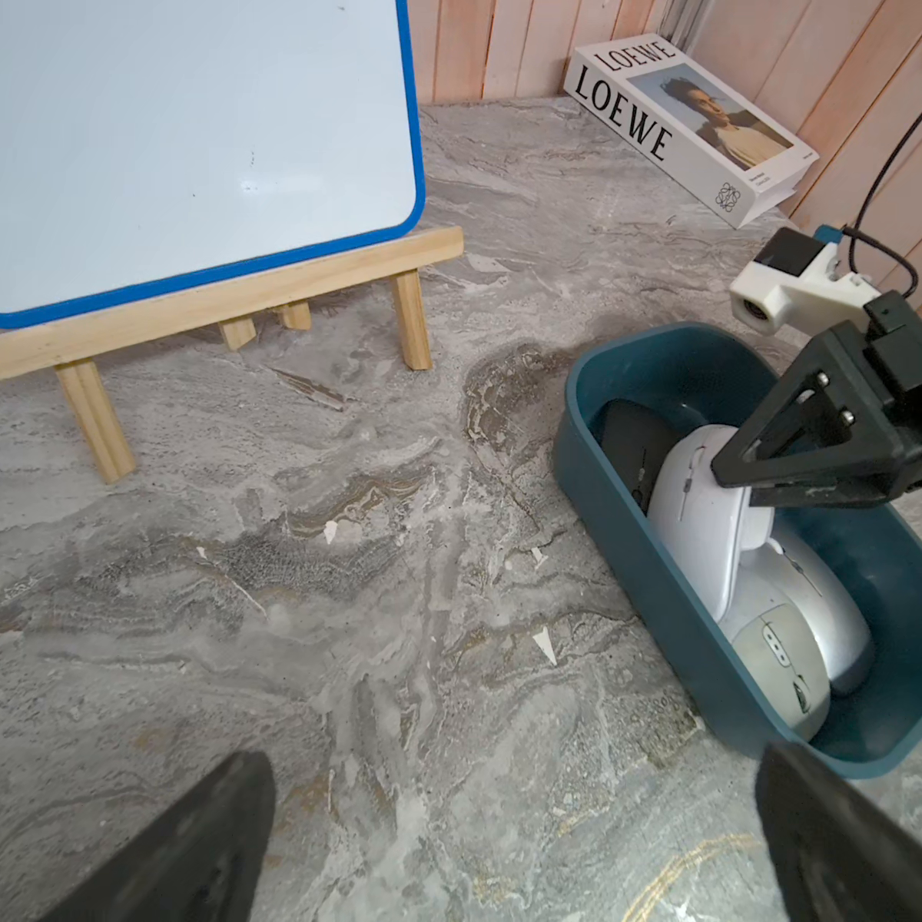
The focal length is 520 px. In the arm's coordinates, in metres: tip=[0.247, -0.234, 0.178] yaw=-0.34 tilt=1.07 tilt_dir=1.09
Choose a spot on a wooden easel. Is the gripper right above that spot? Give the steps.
Wooden easel: at (64, 343)
Where the gripper would land: (425, 806)
Offset right in the image ≈ -0.161 m
Offset up in the image ≈ 0.139 m
Image right, in the arm's axes = (cos(yaw), sin(yaw)) = (cos(-0.34), sin(-0.34)) = (0.943, -0.333)
Image up, in the arm's axes = (-sin(yaw), cos(yaw)) = (0.333, 0.943)
Move = offset right × image right + offset up × image up = -0.161 × (0.943, -0.333) + 0.139 × (0.333, 0.943) = (-0.106, 0.185) m
Target = tip + move = (0.247, -0.234) + (-0.106, 0.185) = (0.141, -0.049) m
Length of the move = √((-0.106)² + 0.185²) = 0.213 m
Lined up (within 0.02 m)? 0.213 ≥ 0.02, so no
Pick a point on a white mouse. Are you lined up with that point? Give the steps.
White mouse: at (787, 562)
Where the gripper would land: (425, 806)
Offset right in the image ≈ 0.204 m
Offset up in the image ≈ 0.119 m
Image right, in the arm's axes = (cos(yaw), sin(yaw)) = (cos(-0.34), sin(-0.34)) = (0.943, -0.333)
Image up, in the arm's axes = (-sin(yaw), cos(yaw)) = (0.333, 0.943)
Move = offset right × image right + offset up × image up = 0.204 × (0.943, -0.333) + 0.119 × (0.333, 0.943) = (0.232, 0.044) m
Target = tip + move = (0.247, -0.234) + (0.232, 0.044) = (0.479, -0.190) m
Length of the move = √(0.232² + 0.044²) = 0.236 m
Lined up (within 0.02 m)? 0.236 ≥ 0.02, so no
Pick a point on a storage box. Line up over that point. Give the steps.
Storage box: at (684, 369)
Where the gripper would land: (425, 806)
Offset right in the image ≈ 0.157 m
Offset up in the image ≈ 0.249 m
Image right, in the arm's axes = (cos(yaw), sin(yaw)) = (cos(-0.34), sin(-0.34)) = (0.943, -0.333)
Image up, in the arm's axes = (-sin(yaw), cos(yaw)) = (0.333, 0.943)
Move = offset right × image right + offset up × image up = 0.157 × (0.943, -0.333) + 0.249 × (0.333, 0.943) = (0.231, 0.183) m
Target = tip + move = (0.247, -0.234) + (0.231, 0.183) = (0.478, -0.051) m
Length of the move = √(0.231² + 0.183²) = 0.295 m
Lined up before moving (within 0.02 m)? 0.295 ≥ 0.02, so no
